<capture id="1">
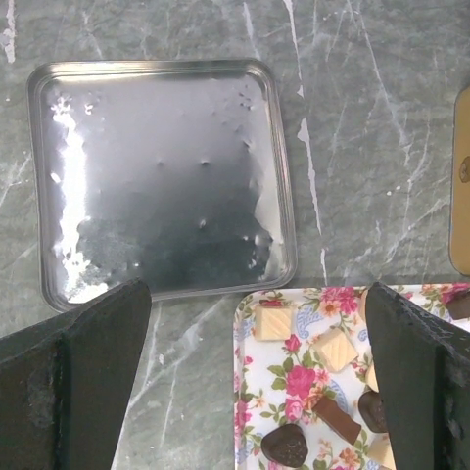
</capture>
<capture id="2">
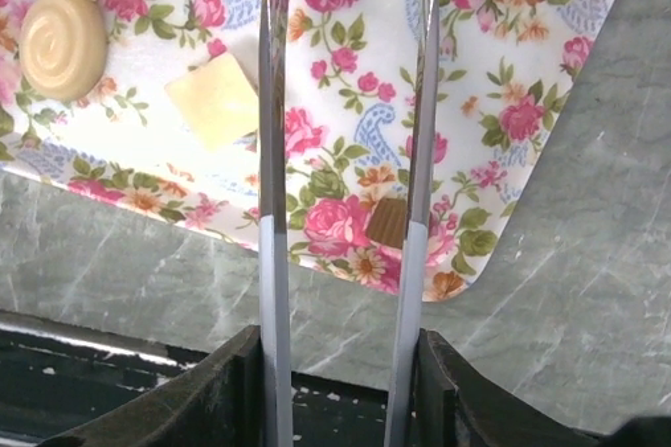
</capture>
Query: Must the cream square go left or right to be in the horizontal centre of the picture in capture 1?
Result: Left
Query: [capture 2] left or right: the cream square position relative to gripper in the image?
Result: Left
